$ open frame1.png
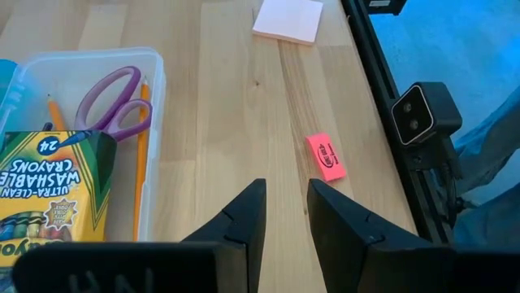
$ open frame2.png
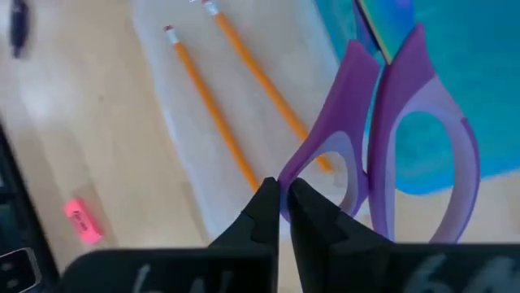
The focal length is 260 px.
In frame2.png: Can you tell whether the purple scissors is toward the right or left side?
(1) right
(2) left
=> (1)
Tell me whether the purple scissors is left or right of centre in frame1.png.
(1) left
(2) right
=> (1)
